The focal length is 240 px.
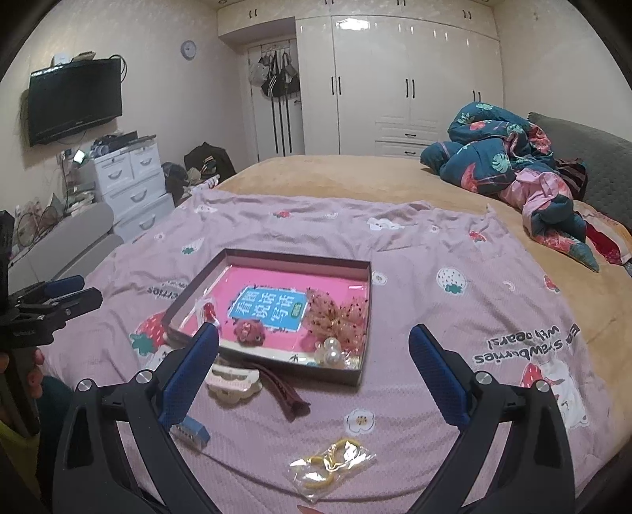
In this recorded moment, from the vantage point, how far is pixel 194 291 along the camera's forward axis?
0.401 m

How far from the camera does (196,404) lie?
239mm

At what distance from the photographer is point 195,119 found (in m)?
2.051

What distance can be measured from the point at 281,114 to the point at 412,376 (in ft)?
11.401

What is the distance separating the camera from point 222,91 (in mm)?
2352

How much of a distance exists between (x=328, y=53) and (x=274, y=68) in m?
0.987

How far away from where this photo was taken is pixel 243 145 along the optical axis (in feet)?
10.187

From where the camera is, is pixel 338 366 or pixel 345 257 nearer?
pixel 338 366

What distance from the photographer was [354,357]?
295mm

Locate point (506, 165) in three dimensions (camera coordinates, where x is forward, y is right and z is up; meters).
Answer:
(0.748, 0.839, 0.411)

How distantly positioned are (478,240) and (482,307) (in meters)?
0.264

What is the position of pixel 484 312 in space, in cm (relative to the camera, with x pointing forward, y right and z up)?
(32.8, 28.8, -8.9)

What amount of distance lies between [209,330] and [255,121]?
11.951 feet

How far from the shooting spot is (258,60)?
8.062 ft

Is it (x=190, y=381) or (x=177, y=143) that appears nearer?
(x=190, y=381)

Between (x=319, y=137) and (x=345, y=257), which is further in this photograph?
(x=319, y=137)

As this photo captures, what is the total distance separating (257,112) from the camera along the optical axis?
9.625 feet
